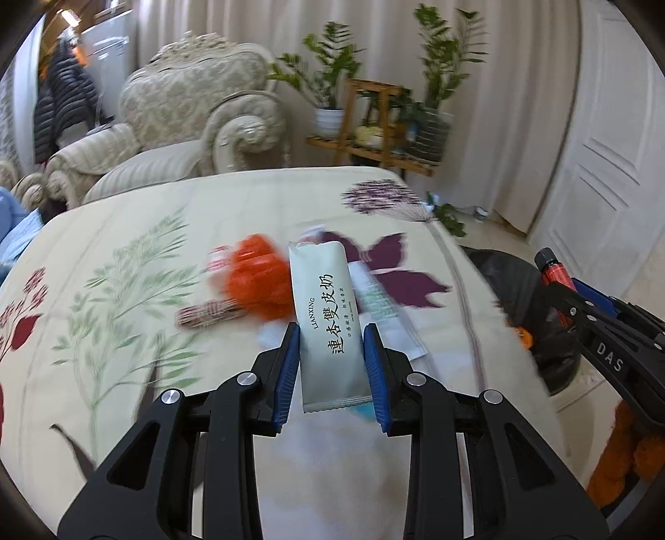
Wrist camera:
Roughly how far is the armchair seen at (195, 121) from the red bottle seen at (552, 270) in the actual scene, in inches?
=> Around 64.6in
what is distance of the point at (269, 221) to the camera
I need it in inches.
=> Around 11.0in
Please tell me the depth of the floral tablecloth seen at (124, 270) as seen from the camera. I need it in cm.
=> Around 20.8cm
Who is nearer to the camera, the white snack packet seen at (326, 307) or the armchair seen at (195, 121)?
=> The white snack packet
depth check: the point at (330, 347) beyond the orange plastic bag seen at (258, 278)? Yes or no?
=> No
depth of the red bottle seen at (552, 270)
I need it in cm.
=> Around 14.5cm
